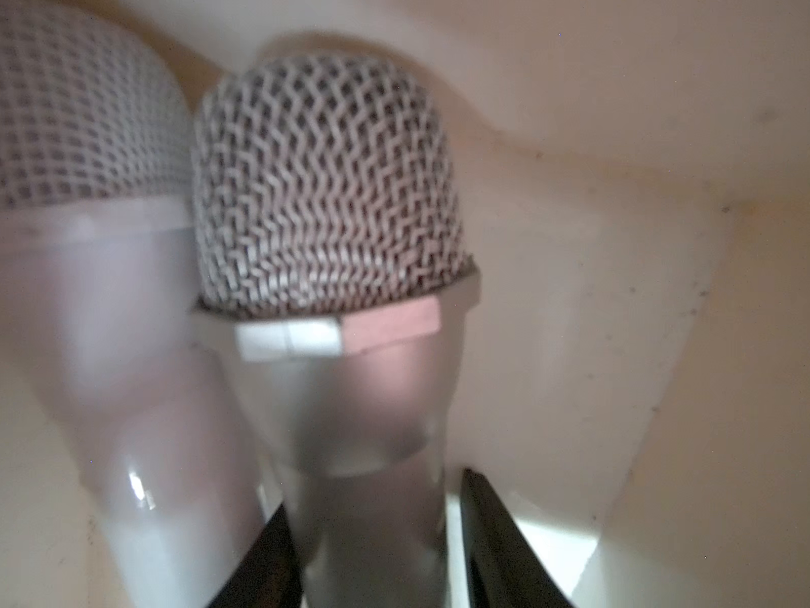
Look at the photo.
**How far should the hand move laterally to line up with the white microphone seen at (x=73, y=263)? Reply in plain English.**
Something like 5 cm left.

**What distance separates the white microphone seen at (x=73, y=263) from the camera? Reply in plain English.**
I'd estimate 6 cm.

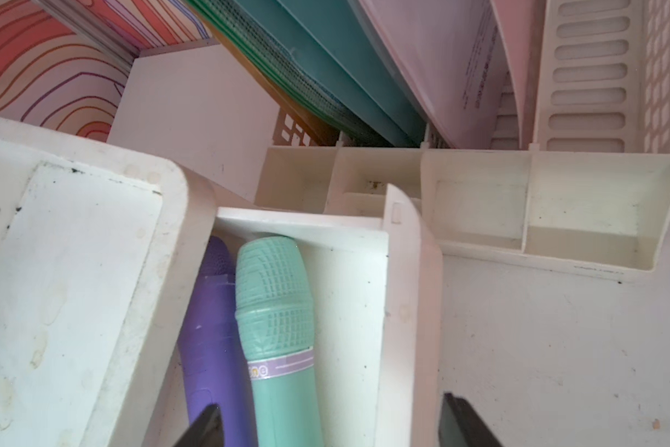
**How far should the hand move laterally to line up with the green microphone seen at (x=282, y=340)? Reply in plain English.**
Something like 3 cm left.

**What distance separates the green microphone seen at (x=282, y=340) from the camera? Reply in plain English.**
I'd estimate 19 cm.

